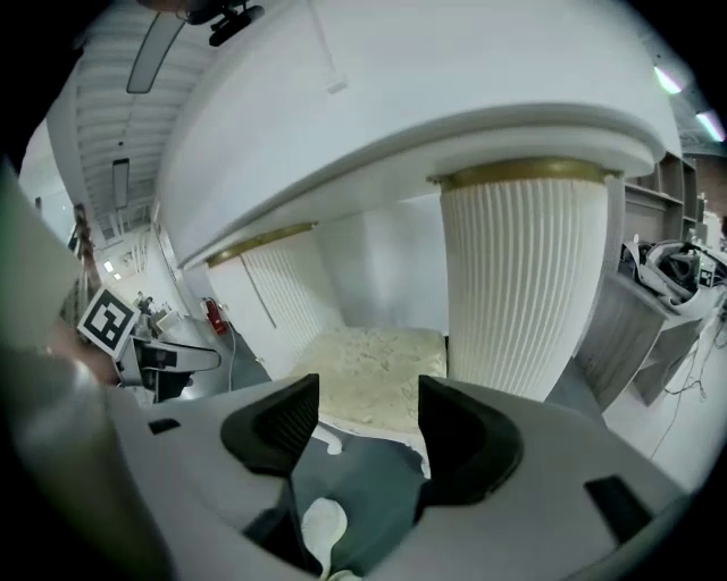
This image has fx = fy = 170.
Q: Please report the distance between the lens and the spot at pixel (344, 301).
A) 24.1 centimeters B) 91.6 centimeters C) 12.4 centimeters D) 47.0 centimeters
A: B) 91.6 centimeters
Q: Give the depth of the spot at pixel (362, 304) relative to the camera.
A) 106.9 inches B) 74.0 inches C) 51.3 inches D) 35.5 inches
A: D) 35.5 inches
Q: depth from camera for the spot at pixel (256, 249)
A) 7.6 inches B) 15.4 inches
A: B) 15.4 inches
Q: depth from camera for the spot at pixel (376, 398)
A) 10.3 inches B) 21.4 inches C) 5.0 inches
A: A) 10.3 inches
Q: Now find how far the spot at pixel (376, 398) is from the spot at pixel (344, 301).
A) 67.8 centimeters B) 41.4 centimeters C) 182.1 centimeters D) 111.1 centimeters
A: A) 67.8 centimeters
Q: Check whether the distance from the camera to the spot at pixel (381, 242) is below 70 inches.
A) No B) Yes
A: B) Yes
